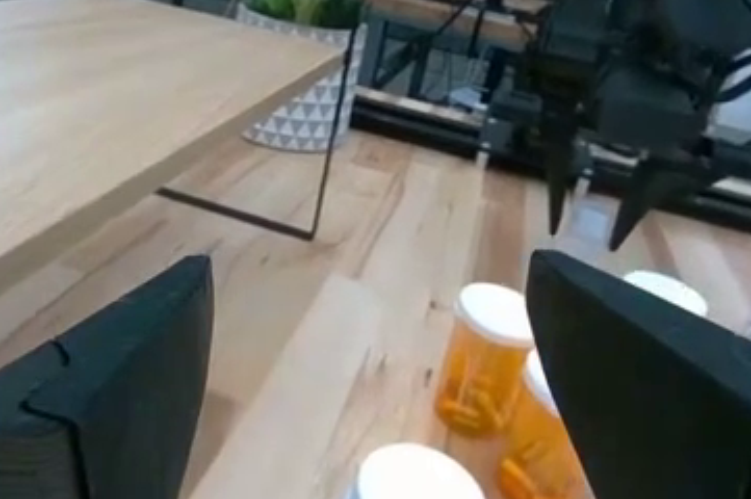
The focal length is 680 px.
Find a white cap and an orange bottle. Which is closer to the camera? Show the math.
White cap: at (415, 493), depth ~ 19.5 cm
Orange bottle: at (489, 348), depth ~ 31.9 cm
Compare the depths: 19.5 < 31.9
Closer to the camera: white cap
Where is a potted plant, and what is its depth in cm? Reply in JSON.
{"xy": [304, 5], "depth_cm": 64.7}
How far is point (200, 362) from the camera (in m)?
0.095
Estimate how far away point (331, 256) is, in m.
0.491
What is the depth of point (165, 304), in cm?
8.4
